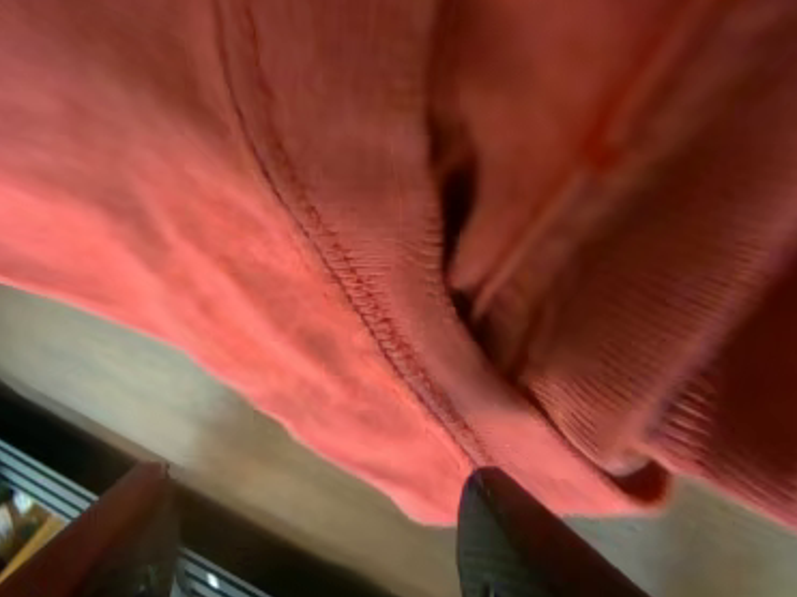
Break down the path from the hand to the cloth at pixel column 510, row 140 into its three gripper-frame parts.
3.1 cm right, 4.0 cm up, 3.8 cm forward
